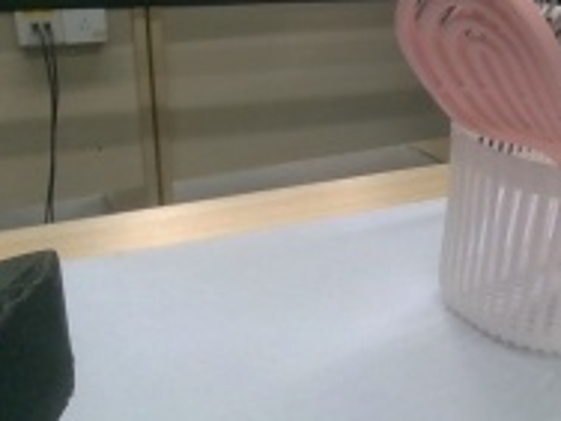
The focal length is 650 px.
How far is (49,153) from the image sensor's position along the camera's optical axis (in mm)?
1405

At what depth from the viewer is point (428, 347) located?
0.295 meters

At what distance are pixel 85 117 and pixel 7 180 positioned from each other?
0.209m

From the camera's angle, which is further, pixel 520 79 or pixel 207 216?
pixel 207 216

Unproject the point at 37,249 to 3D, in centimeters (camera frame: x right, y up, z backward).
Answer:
(-15.7, -2.6, -42.5)

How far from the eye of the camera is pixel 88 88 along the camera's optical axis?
1.396 meters

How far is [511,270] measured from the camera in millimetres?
277

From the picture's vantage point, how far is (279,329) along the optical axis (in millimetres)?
307

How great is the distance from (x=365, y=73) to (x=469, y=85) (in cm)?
145.5

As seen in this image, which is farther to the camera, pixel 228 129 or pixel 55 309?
pixel 228 129

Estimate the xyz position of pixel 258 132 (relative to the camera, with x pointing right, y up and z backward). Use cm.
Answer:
(-5.4, 19.0, -161.6)

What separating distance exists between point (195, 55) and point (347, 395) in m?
1.309

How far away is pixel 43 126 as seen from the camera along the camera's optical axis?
1.377 meters

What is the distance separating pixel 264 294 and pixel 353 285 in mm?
49

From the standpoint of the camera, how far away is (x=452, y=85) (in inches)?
10.14

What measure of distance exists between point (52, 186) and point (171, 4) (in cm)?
52.2

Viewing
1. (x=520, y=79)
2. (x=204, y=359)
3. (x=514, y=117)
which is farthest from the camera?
(x=204, y=359)

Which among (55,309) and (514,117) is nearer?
(55,309)

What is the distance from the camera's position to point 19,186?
1407mm

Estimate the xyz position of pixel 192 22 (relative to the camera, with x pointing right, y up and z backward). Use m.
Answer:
(-0.192, 0.413, -1.451)

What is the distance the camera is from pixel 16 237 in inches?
17.21

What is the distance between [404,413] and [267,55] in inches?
53.91

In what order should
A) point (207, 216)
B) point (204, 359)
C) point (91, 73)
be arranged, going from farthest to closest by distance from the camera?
point (91, 73) > point (207, 216) > point (204, 359)
